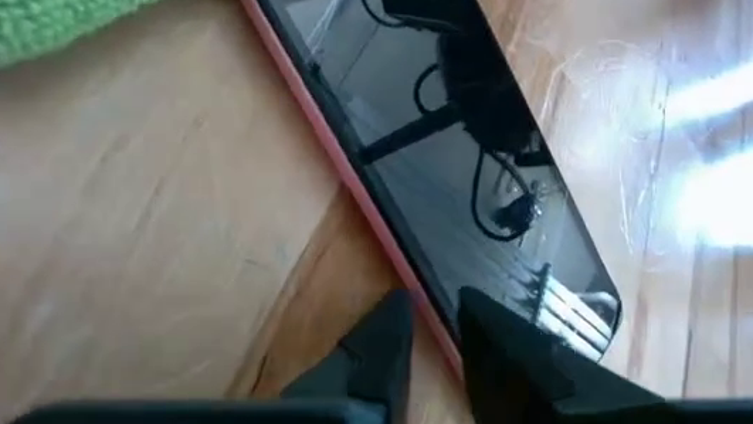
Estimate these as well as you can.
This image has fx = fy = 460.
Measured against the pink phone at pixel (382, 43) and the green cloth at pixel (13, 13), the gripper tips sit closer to the pink phone.
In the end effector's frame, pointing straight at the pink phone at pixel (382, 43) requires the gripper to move up.
